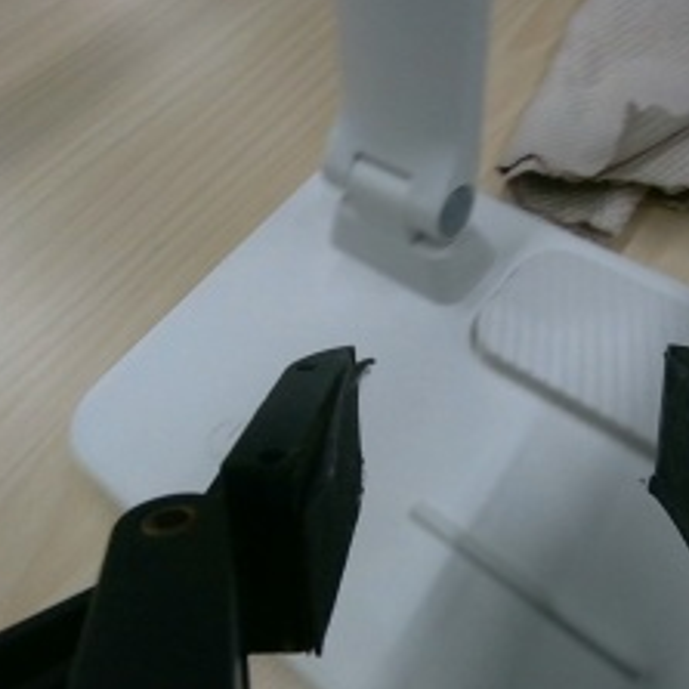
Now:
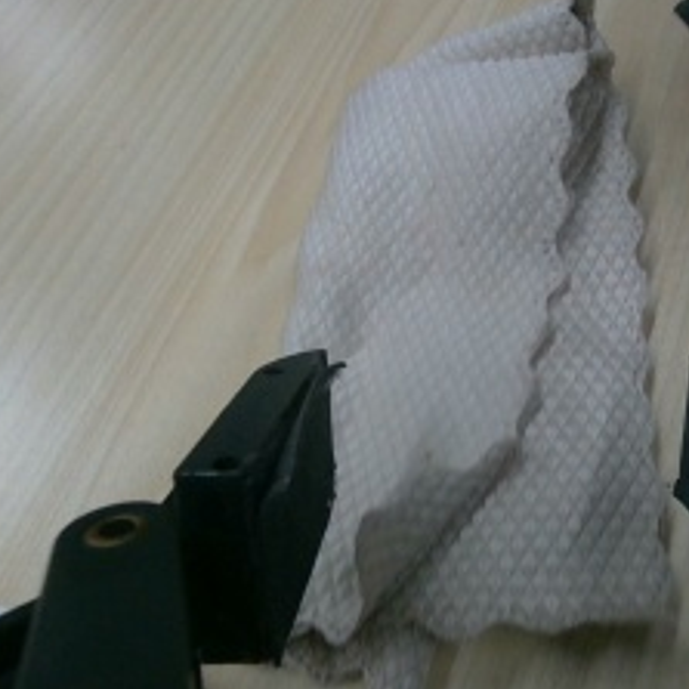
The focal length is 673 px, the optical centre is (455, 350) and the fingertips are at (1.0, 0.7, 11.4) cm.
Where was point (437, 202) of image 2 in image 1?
[661, 14]
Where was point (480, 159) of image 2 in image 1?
out of view
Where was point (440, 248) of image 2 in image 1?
[660, 37]
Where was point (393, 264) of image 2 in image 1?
[626, 42]
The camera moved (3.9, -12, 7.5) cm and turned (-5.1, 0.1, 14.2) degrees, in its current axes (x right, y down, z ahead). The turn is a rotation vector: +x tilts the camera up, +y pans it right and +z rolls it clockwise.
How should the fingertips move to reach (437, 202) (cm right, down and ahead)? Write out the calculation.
Same point in image 1: (661, 14)
Lens distortion: small
With the camera's turn undone = (661, 14) rotated by (5.1, -0.1, -14.2) degrees = (570, -107)
Disparity in y = -107 - 202 = -309 px
Pixels from centre = -107 - 350 = -457 px
Depth = (focal length * move down - pixels from centre * move ahead) / disparity = (673 * (-12) - (-457) * 7.5) / (-309) = (-8076 - (-3427.5)) / (-309) = -4648.5 / (-309) = 15.0 cm
Right of the camera = (x - centre x) * depth / focal length = (437 - 455) * 15.0 / 673 = -0.4 cm
Down from the camera = (y - centre y) * depth / focal length = (202 - 350) * 15.0 / 673 = -3.3 cm
From the fingertips = (right, down, depth) - fingertips = (-0.4, -3.3, 15.0) - (1.0, 0.7, 11.4) = (-1.4, -4.0, 3.6) cm
Between the fingers? no
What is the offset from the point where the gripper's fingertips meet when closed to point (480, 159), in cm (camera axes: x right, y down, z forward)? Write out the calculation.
Same point in image 1: out of view, so can't triangulate
Estimated depth ~ 14.1 cm
Right of the camera = (x - centre x) * depth / focal length = (480 - 455) * 14.1 / 673 = 0.5 cm
Down from the camera = (y - centre y) * depth / focal length = (159 - 350) * 14.1 / 673 = -4.0 cm
From the fingertips = (right, down, depth) - fingertips = (0.5, -4.0, 14.1) - (1.0, 0.7, 11.4) = (-0.5, -4.7, 2.7) cm
Between the fingers? no
